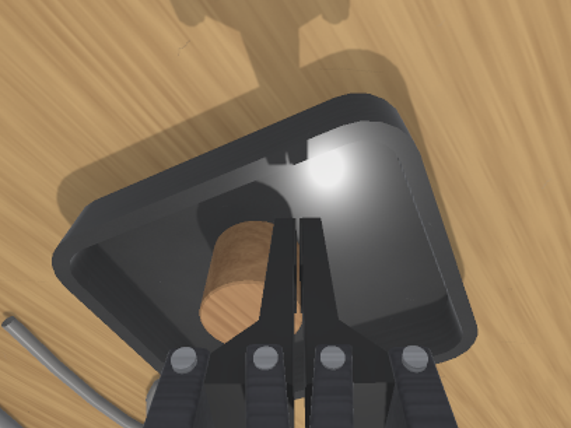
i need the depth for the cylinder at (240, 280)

~6in.

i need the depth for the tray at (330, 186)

~7in.

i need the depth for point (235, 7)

~5in.

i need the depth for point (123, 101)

~6in.

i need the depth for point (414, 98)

~6in.

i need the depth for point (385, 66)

~6in.

